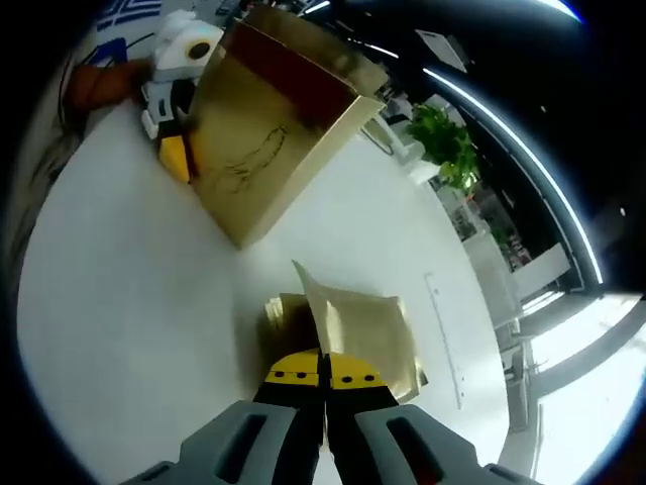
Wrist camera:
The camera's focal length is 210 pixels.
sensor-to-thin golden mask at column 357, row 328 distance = 16 cm
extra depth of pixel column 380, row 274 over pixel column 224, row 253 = 13 cm
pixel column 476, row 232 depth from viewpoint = 275 cm
